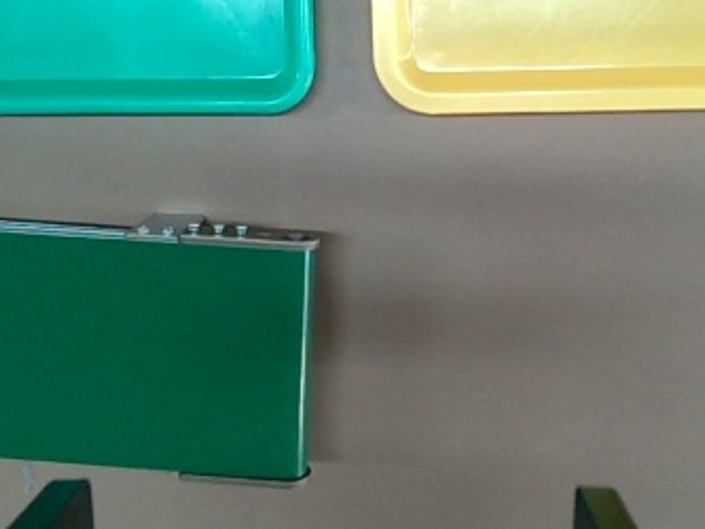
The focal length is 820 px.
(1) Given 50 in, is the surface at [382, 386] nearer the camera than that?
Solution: Yes
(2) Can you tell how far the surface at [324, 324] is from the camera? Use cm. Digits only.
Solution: 57.3
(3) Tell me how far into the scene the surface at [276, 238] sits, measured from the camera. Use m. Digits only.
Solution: 0.553
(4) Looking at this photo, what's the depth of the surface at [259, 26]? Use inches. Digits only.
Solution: 20.6
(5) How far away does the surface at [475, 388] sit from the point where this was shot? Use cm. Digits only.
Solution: 57.5
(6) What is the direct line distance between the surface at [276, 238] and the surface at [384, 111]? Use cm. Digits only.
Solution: 11.1
